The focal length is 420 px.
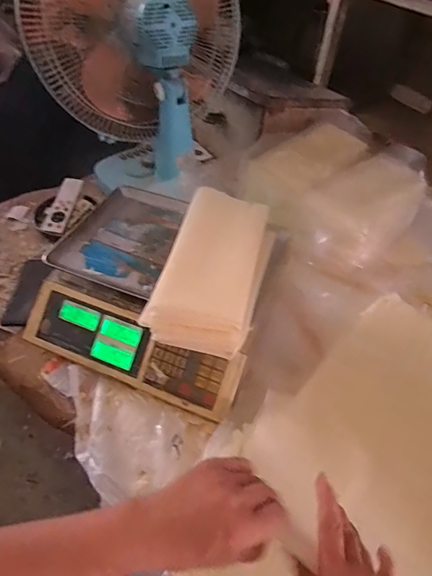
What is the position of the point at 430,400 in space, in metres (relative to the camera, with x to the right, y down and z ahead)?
(0.301, 0.158, 0.595)

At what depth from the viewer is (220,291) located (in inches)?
20.06

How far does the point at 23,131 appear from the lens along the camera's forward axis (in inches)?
59.60

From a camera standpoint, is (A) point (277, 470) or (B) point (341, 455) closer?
(A) point (277, 470)

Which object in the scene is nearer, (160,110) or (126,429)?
(126,429)

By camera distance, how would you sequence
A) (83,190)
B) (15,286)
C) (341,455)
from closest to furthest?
(341,455), (15,286), (83,190)

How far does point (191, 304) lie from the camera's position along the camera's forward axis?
0.51 metres

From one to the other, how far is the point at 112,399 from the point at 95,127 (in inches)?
22.12

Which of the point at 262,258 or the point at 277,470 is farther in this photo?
the point at 262,258

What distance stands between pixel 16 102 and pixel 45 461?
1.19 meters

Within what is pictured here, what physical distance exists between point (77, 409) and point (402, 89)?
1345 millimetres

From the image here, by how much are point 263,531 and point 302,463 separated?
0.19 meters

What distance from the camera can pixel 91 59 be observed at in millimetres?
786

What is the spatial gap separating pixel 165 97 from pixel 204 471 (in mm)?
643

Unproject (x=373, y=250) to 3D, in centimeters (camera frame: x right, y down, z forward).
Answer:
(29.4, -7.0, 78.4)

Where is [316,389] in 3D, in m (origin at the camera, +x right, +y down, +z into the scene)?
(0.141, 0.142, 0.592)

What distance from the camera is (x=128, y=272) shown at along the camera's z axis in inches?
24.77

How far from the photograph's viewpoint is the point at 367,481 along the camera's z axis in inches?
20.25

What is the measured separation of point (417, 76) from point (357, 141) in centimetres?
68.0

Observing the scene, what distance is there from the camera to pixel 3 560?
322 mm

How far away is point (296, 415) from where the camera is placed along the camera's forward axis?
558mm

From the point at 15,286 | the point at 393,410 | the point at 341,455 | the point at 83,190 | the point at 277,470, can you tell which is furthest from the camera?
the point at 83,190

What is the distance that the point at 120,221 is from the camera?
2.322 ft
